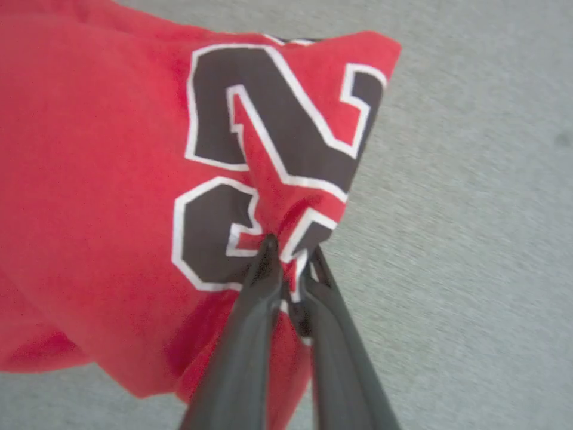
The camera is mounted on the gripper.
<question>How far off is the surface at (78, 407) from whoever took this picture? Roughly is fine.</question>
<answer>13 cm.</answer>
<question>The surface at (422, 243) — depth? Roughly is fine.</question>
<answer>15 cm.</answer>
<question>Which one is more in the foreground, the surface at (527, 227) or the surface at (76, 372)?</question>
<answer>The surface at (76, 372).</answer>
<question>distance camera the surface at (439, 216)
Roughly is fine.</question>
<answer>15 cm.</answer>
